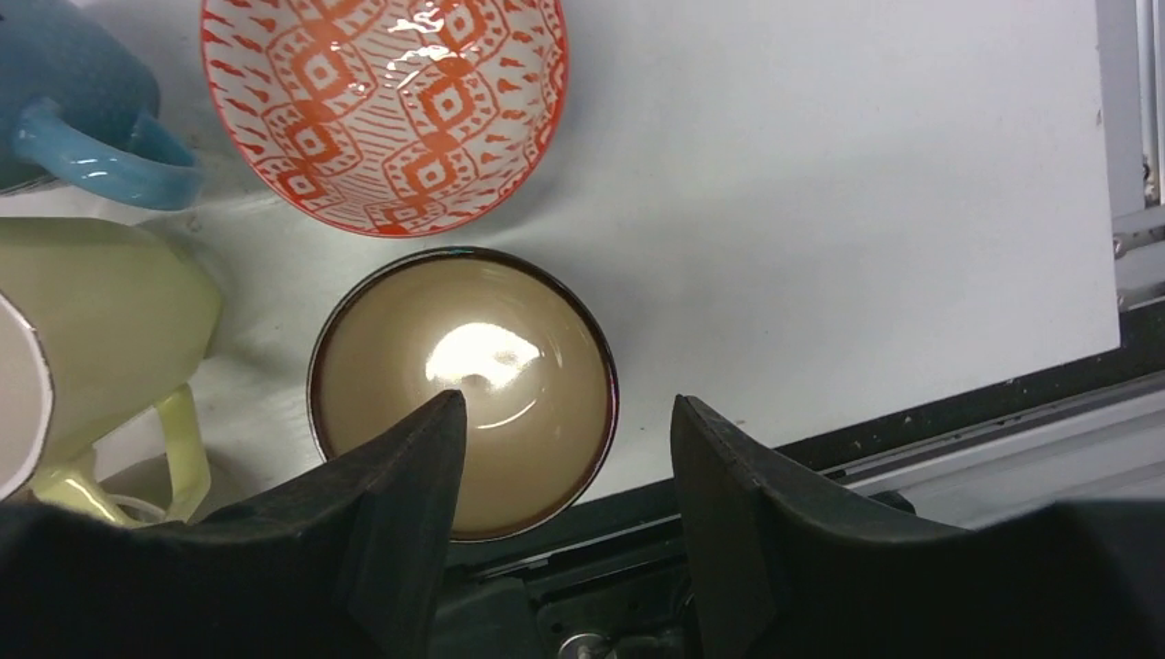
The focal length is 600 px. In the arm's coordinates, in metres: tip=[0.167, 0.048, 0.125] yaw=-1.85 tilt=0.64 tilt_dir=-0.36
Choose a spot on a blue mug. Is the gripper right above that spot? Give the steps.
Blue mug: pixel (66, 122)
Spot straight below the gripper: (556, 326)
Error right in the image: about -0.146 m
Error up in the image: about 0.070 m
Image right, in the arm's axes = (cos(yaw), sin(yaw)) = (cos(-1.85), sin(-1.85)) = (-0.276, -0.961)
Image up, in the arm's axes = (-sin(yaw), cos(yaw)) = (0.961, -0.276)
Move = error right * image right + error up * image up = -0.146 * (-0.276, -0.961) + 0.070 * (0.961, -0.276) = (0.108, 0.121) m
New position = tip + move = (0.167, 0.048) + (0.108, 0.121) = (0.275, 0.169) m
Distance to move = sqrt(0.108^2 + 0.121^2) = 0.162 m
Lined up (within 0.02 m)? 0.162 >= 0.02, so no
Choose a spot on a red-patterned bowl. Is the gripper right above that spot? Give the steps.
Red-patterned bowl: pixel (390, 96)
Spot straight below the gripper: (556, 326)
Error right in the image: about -0.066 m
Error up in the image: about 0.087 m
Image right, in the arm's axes = (cos(yaw), sin(yaw)) = (cos(-1.85), sin(-1.85)) = (-0.276, -0.961)
Image up, in the arm's axes = (-sin(yaw), cos(yaw)) = (0.961, -0.276)
Move = error right * image right + error up * image up = -0.066 * (-0.276, -0.961) + 0.087 * (0.961, -0.276) = (0.102, 0.039) m
New position = tip + move = (0.167, 0.048) + (0.102, 0.039) = (0.269, 0.087) m
Distance to move = sqrt(0.102^2 + 0.039^2) = 0.109 m
Lined up (within 0.02 m)? 0.109 >= 0.02, so no
